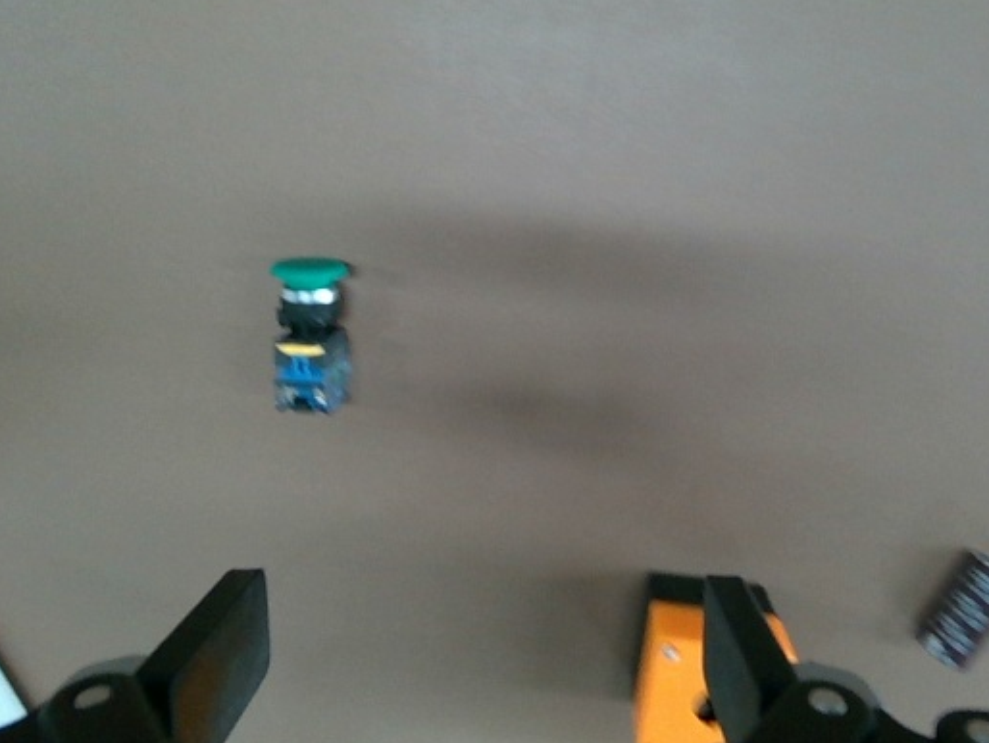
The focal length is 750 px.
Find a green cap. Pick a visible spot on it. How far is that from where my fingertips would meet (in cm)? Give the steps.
Where the fingertips would meet: pixel (492, 593), depth: about 16.4 cm
Green cap: pixel (299, 272), depth: about 38.3 cm
Ahead = object depth - fingertip depth = 38.3 - 16.4 = 21.9 cm
Right of the fingertips: about -11.4 cm
Down from the fingertips: about -8.6 cm
Straight-line distance = sqrt(ahead^2 + right^2 + down^2) = sqrt(21.9^2 + (-11.4)^2 + (-8.6)^2) = 26.1 cm
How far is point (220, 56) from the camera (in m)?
0.379
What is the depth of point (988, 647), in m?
0.450
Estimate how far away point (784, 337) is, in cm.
40.5
